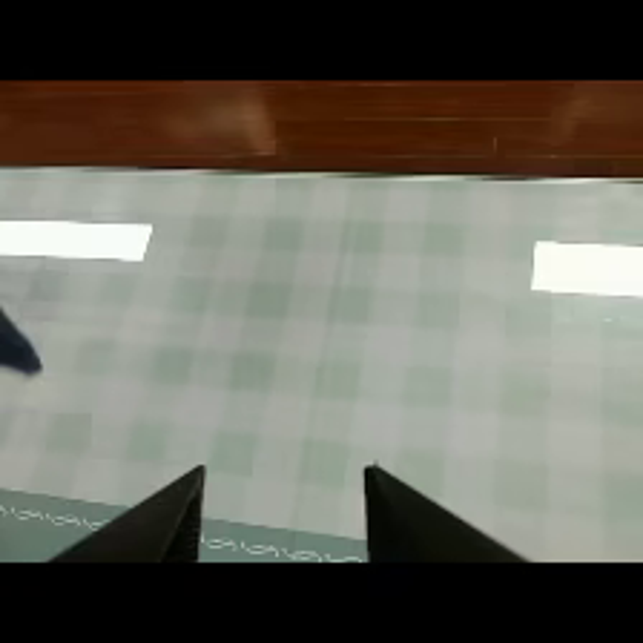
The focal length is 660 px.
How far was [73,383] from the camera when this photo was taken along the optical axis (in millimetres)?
627

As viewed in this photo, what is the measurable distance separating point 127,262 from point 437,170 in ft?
1.086

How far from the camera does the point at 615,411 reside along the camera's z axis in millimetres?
527

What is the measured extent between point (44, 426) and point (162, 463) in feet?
0.410

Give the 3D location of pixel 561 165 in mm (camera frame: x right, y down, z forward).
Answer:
(275, -188, 644)

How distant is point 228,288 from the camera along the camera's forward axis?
64.7 centimetres

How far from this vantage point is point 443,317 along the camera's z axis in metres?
0.593

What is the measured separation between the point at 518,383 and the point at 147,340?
340 millimetres

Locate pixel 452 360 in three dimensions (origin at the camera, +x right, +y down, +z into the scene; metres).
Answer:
(0.150, 0.003, 0.571)

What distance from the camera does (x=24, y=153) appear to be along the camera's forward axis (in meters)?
0.787

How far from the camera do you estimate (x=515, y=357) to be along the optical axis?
56.3 centimetres

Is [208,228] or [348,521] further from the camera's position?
[208,228]

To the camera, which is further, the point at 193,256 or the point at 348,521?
the point at 193,256

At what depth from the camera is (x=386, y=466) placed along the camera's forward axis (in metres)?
0.541

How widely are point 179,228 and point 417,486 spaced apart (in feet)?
1.182

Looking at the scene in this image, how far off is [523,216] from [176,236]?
0.345m

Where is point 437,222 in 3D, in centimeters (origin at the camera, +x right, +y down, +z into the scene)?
(15.4, -13.1, 64.0)

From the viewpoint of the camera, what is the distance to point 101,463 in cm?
58.5

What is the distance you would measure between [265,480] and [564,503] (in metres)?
0.234

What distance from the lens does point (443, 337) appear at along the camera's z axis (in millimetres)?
582

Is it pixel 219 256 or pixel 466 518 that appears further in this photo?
pixel 219 256
